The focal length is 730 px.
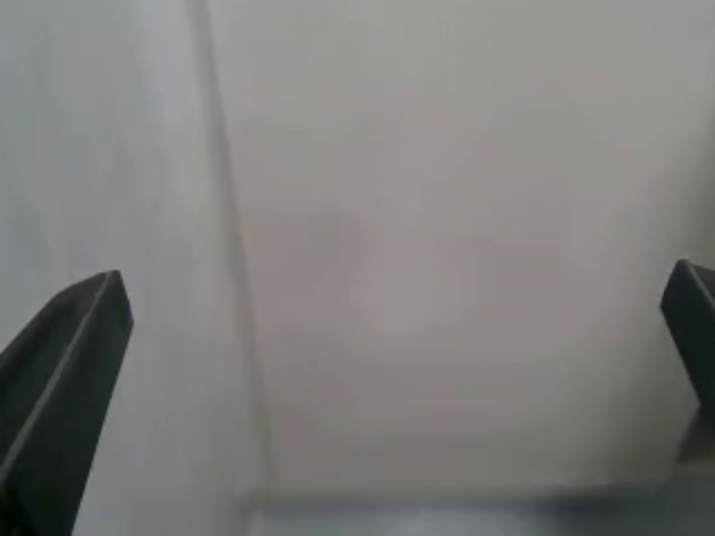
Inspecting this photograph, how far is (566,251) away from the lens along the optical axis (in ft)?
1.846

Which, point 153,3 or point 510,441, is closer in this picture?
point 153,3

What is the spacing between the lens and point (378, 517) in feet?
2.682

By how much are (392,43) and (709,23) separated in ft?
0.629

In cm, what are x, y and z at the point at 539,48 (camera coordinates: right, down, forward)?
(11.1, -13.3, 45.3)

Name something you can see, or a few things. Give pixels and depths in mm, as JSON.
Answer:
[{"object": "pale cabinet panel", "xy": [483, 179], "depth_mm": 518}]

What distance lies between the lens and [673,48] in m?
0.460

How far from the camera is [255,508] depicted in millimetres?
787

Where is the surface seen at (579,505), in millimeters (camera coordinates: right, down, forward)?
(260, 278, 831)

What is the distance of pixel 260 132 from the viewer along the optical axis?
1.609 feet

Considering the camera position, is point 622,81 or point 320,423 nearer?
point 622,81

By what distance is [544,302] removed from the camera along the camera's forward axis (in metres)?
0.594

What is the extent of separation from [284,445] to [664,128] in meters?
0.436

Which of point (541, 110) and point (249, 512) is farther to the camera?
point (249, 512)

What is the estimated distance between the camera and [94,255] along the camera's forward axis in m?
0.340

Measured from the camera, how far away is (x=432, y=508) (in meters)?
0.822

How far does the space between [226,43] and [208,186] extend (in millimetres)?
104

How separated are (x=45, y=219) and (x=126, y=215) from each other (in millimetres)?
96
